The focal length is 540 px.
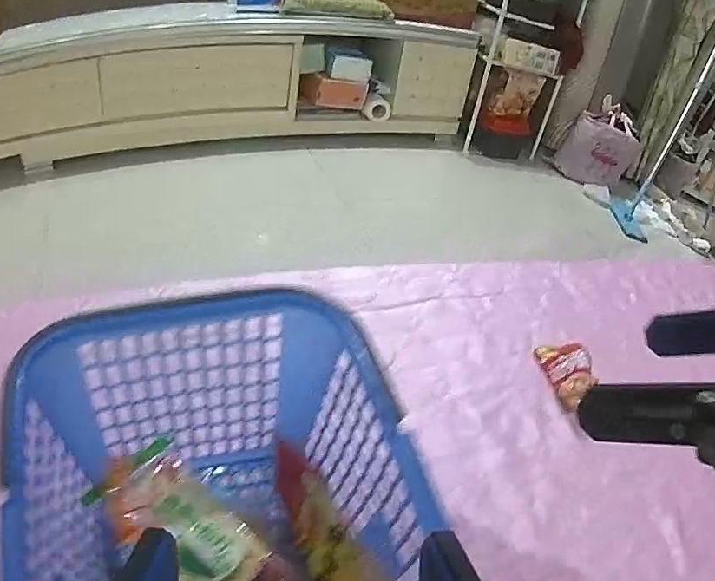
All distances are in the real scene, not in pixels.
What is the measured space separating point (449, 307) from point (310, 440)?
0.210 m

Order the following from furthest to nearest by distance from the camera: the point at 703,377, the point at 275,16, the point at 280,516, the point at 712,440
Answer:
the point at 275,16 > the point at 703,377 > the point at 280,516 > the point at 712,440

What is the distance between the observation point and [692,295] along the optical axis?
598mm

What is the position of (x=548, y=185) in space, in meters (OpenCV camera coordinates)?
(0.671, -0.390, 1.767)

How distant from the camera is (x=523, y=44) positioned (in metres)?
1.541

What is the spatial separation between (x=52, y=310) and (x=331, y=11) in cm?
132.0

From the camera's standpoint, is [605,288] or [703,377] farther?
[605,288]

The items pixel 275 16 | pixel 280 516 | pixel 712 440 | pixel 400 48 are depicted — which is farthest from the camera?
pixel 400 48

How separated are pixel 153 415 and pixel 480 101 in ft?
5.456

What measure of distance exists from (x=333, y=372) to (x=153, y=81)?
4.336 feet

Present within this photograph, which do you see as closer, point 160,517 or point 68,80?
point 160,517

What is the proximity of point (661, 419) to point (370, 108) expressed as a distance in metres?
1.611

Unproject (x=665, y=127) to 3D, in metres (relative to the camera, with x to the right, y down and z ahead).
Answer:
(1.199, -0.693, 1.764)

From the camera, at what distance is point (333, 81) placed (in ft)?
5.030

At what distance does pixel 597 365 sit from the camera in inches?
17.93

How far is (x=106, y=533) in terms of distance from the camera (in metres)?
0.252

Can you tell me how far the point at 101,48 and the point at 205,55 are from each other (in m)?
0.282

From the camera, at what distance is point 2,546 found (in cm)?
14.1

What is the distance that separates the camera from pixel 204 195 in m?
1.327

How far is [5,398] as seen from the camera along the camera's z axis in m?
0.189

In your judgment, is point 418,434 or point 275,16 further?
point 275,16

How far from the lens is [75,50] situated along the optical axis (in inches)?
45.40

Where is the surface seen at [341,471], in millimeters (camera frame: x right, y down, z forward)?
(-8, 96, 272)
